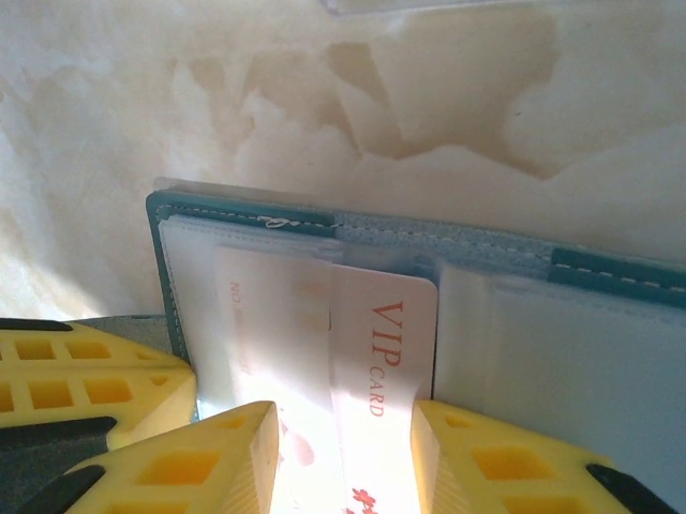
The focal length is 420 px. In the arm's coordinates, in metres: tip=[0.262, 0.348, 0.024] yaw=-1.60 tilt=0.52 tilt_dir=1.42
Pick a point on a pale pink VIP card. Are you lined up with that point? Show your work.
Pale pink VIP card: at (382, 342)
Going straight down, the gripper lands at: (357, 406)
Offset right in the picture ≈ 0.005 m
Offset up in the picture ≈ 0.019 m
Picture right, in the arm's axes = (cos(yaw), sin(yaw)) = (cos(-1.60), sin(-1.60)) = (-0.029, -1.000)
Picture up, in the arm's axes = (-sin(yaw), cos(yaw)) = (1.000, -0.029)
Move = offset right × picture right + offset up × picture up = 0.005 × (-0.029, -1.000) + 0.019 × (1.000, -0.029) = (0.019, -0.006) m
Goal = tip + move = (0.262, 0.348) + (0.019, -0.006) = (0.281, 0.342) m
Length of the move = √(0.019² + (-0.006)²) = 0.01992 m
Lined up (within 0.02 m)? 0.01992 < 0.02, so yes
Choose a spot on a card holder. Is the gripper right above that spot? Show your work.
Card holder: at (561, 337)
Going straight down, the gripper lands at: (357, 406)
Offset right in the picture ≈ 0.038 m
Offset up in the picture ≈ 0.027 m
Picture right, in the arm's axes = (cos(yaw), sin(yaw)) = (cos(-1.60), sin(-1.60)) = (-0.029, -1.000)
Picture up, in the arm's axes = (-sin(yaw), cos(yaw)) = (1.000, -0.029)
Move = offset right × picture right + offset up × picture up = 0.038 × (-0.029, -1.000) + 0.027 × (1.000, -0.029) = (0.026, -0.039) m
Goal = tip + move = (0.262, 0.348) + (0.026, -0.039) = (0.288, 0.309) m
Length of the move = √(0.026² + (-0.039)²) = 0.047 m
Lined up (within 0.02 m)? 0.047 ≥ 0.02, so no
